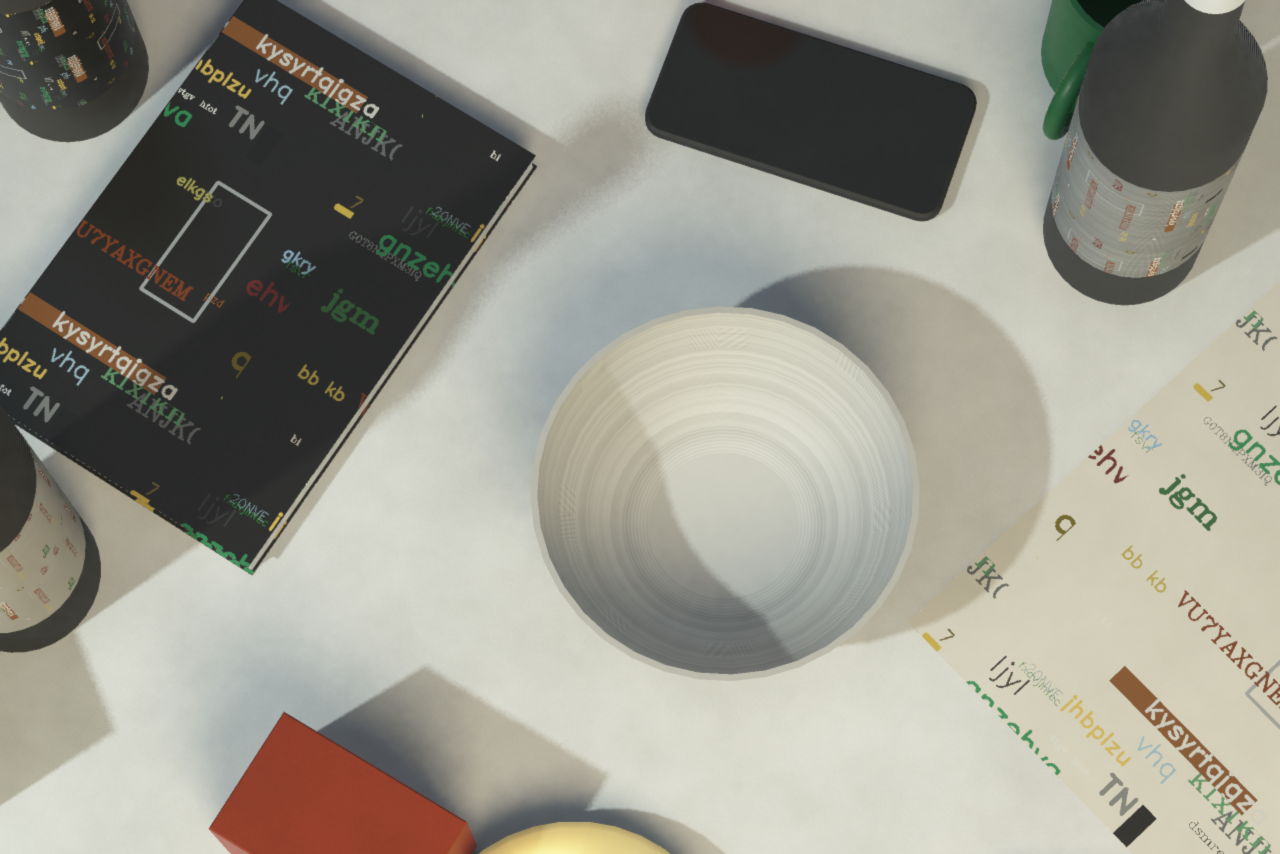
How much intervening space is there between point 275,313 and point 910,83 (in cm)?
32.6

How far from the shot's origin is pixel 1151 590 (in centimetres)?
146.4

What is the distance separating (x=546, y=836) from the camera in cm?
141.9

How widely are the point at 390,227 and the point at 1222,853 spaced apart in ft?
1.595

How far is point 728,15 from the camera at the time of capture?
1544mm

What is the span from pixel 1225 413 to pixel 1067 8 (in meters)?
0.205

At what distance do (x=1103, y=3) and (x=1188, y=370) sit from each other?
7.52 inches

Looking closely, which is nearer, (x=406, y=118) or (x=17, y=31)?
(x=17, y=31)

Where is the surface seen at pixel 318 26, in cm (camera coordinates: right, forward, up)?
(-15.7, 153.9, 19.5)

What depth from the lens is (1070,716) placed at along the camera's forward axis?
1.448 m

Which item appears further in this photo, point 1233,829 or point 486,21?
point 486,21

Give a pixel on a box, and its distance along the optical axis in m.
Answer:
(330, 804), 1.376 m

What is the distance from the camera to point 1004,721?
1448mm

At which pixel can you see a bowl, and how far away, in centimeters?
[725,493], 147.8 centimeters

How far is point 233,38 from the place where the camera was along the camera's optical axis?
1.538 meters

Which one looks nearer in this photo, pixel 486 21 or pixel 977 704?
pixel 977 704

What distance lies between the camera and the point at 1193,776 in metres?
1.439

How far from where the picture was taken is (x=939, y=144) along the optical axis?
1.522 meters

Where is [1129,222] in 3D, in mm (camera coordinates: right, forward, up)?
(218, 1403, 91)
